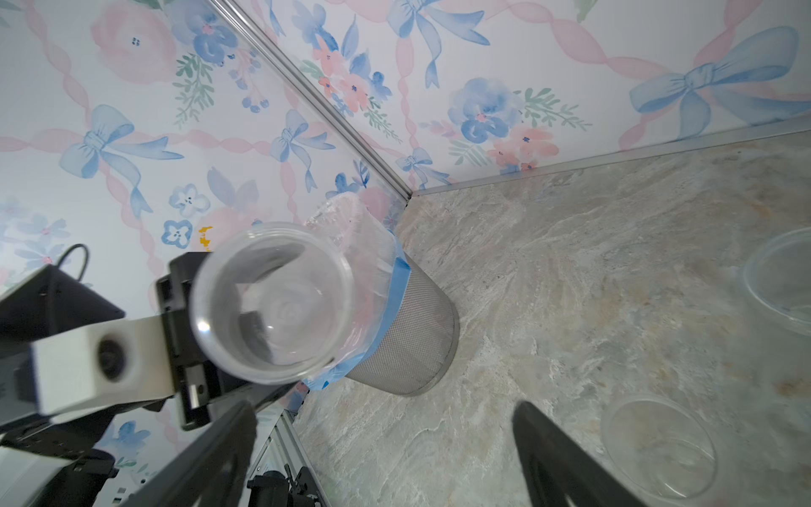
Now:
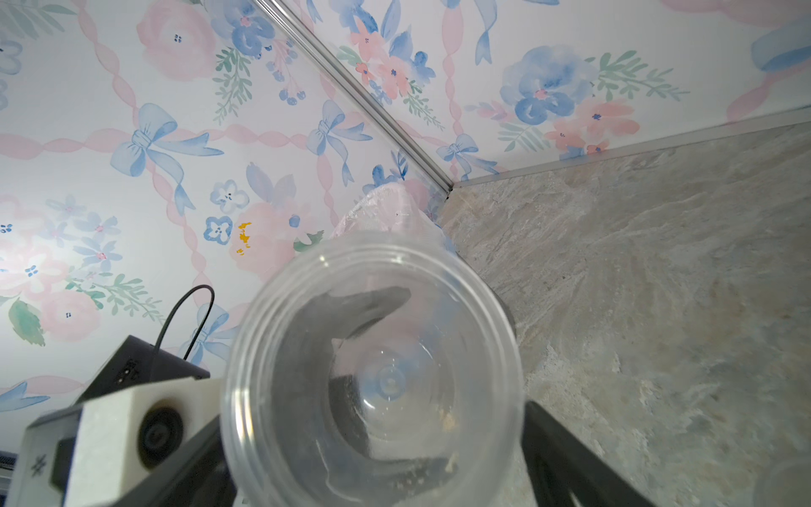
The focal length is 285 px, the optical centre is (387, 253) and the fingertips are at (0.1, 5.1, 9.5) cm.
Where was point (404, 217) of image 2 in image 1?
[356, 224]
